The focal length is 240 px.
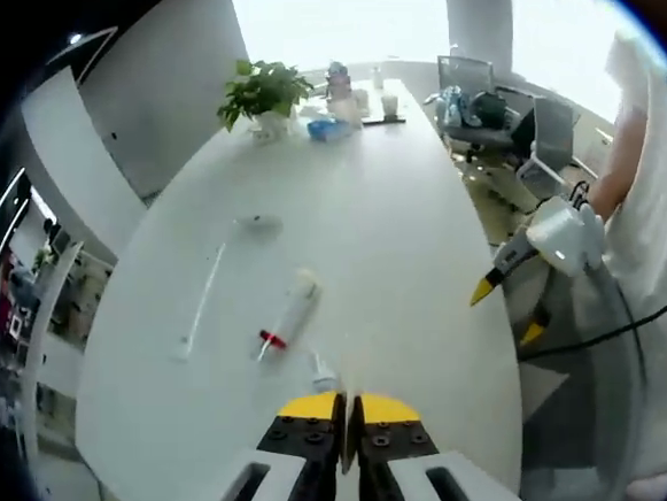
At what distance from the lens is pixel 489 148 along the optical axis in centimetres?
145.0

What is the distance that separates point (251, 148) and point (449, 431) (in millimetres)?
1045

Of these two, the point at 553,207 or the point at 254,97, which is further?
the point at 254,97

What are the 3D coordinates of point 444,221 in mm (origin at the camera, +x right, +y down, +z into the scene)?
(221, -64, 451)

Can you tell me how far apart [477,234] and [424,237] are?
11.0 centimetres

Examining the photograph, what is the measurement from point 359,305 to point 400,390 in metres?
0.146

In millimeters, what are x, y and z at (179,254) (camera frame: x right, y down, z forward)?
(-417, -3, 565)

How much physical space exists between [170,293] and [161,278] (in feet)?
0.275

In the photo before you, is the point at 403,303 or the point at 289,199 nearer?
the point at 403,303

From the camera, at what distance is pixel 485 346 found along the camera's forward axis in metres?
0.286

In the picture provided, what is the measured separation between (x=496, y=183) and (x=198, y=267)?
1971mm

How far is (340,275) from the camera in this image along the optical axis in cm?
41.6

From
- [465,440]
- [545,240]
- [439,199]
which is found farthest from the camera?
[439,199]

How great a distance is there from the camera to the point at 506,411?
0.216 m

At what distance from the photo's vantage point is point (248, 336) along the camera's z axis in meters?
0.376

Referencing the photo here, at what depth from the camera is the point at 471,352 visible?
286 mm

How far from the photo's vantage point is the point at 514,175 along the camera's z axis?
1.523m

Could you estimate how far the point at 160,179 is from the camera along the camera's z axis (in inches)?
96.39

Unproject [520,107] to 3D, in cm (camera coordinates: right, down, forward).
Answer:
(140.5, -120.6, 123.5)

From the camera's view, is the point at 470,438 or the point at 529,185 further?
the point at 529,185

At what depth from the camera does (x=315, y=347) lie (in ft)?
1.125

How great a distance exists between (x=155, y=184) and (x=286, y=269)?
3181 millimetres

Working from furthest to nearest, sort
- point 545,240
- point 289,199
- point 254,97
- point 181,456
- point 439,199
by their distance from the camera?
point 254,97 > point 289,199 > point 439,199 > point 181,456 > point 545,240
